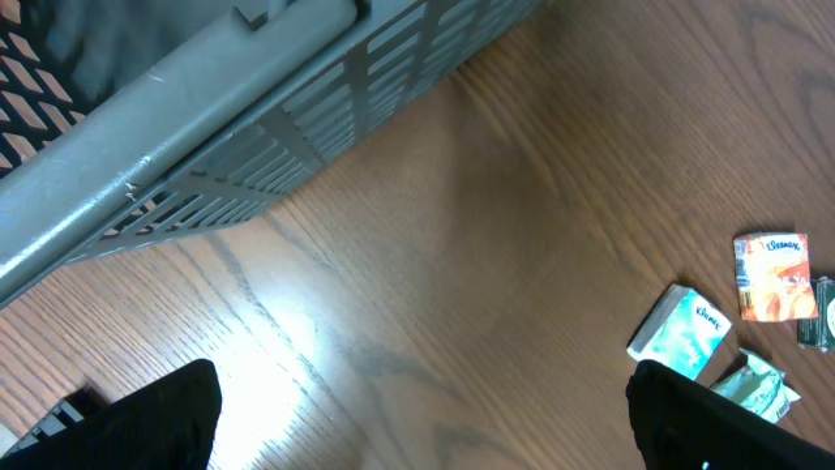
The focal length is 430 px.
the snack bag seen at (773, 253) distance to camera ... 13.9 inches
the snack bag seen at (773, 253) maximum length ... 2.9 inches
